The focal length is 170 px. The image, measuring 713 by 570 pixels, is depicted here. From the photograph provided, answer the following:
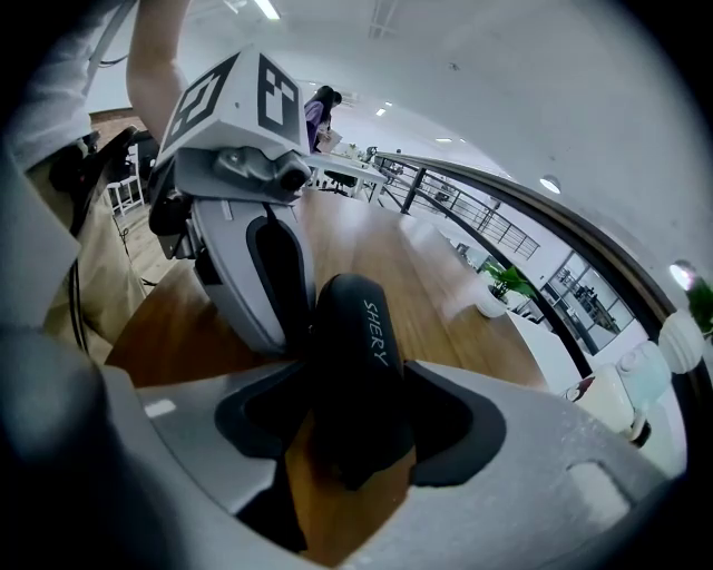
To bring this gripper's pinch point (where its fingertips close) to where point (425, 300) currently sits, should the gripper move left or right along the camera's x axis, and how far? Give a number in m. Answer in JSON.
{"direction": "right", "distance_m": 0.110}

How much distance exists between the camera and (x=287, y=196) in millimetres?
121

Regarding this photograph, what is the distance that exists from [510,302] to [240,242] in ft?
1.153

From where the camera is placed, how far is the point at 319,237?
0.295m

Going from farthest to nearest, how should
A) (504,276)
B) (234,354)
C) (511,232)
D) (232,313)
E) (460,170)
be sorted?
(511,232)
(460,170)
(504,276)
(234,354)
(232,313)

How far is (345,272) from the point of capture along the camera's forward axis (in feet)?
0.796

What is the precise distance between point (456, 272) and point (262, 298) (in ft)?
1.275

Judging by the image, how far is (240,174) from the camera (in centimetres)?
7.6

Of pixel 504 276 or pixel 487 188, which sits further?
pixel 487 188

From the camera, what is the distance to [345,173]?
4.307 feet

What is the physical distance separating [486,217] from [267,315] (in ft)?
17.753

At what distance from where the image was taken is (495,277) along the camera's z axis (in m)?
0.229

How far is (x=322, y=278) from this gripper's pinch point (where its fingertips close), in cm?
13.0

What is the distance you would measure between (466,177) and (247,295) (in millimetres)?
871

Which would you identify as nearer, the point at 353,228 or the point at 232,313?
the point at 232,313

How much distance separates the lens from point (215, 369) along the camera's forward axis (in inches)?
4.06

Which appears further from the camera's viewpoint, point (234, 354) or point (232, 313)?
point (234, 354)

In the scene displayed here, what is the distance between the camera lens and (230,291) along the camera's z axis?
0.237 feet

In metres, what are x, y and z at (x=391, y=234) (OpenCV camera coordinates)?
(0.084, -0.107, 0.404)

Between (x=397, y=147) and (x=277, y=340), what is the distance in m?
5.422

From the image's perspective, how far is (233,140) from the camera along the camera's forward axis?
6.4 cm

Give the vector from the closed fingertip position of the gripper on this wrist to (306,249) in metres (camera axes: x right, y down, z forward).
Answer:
(-0.039, -0.078, 0.043)

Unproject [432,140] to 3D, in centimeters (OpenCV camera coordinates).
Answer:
(210.4, -384.2, 371.1)

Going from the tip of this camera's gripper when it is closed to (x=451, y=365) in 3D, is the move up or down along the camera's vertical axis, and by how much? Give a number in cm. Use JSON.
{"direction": "down", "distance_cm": 5.1}

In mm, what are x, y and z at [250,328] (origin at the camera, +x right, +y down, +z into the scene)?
(-59, 28, 82)

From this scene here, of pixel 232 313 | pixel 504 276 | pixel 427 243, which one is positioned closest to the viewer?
pixel 232 313

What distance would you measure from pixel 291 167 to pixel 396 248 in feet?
0.927
